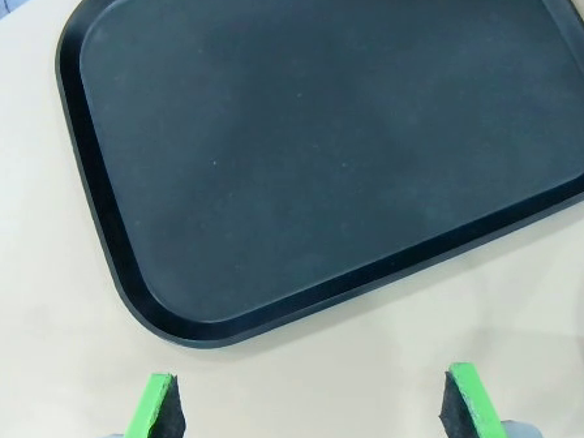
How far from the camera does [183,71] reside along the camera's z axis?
0.294 meters

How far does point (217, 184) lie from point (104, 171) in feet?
0.254

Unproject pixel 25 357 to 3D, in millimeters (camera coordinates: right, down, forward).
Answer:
(-192, 96, 291)

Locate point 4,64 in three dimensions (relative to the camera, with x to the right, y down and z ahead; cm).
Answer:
(-23.0, -12.6, 31.6)

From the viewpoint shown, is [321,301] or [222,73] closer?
[321,301]

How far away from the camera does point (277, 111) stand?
11.22 inches

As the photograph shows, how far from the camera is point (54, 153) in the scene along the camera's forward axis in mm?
302

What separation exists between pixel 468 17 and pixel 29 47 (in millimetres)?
323

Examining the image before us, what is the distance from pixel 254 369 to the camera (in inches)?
10.82

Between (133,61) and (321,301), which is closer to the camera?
(321,301)

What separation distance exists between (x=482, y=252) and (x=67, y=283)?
0.268 meters

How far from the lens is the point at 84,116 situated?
11.60 inches

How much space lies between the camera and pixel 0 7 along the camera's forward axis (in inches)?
53.20

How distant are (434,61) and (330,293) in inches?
6.23

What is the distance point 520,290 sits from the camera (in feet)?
0.863

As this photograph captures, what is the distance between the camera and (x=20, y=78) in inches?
12.31

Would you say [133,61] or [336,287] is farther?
[133,61]

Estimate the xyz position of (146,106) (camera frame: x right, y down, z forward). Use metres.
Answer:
(-0.095, -0.074, 0.294)

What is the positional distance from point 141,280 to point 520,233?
0.236 metres

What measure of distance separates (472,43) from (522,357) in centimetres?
20.2

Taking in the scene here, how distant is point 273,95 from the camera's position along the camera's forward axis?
0.939 feet
